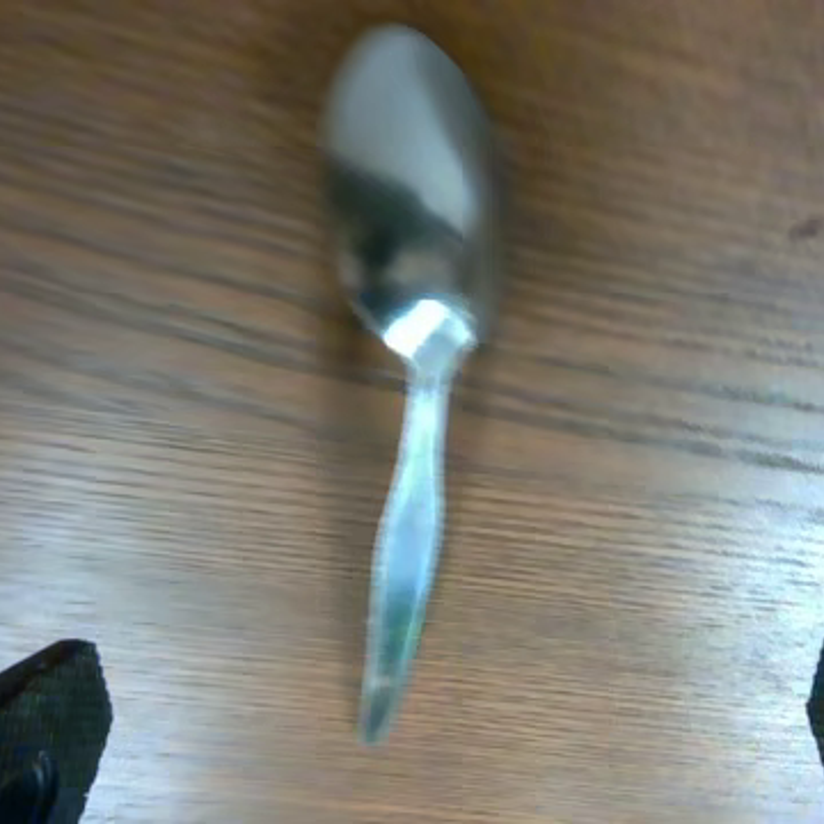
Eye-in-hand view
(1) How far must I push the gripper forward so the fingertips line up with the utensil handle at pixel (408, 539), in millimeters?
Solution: Something like 42 mm.
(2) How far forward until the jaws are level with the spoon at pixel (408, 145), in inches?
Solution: Roughly 1.4 in.
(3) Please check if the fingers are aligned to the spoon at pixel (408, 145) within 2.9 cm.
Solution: nope
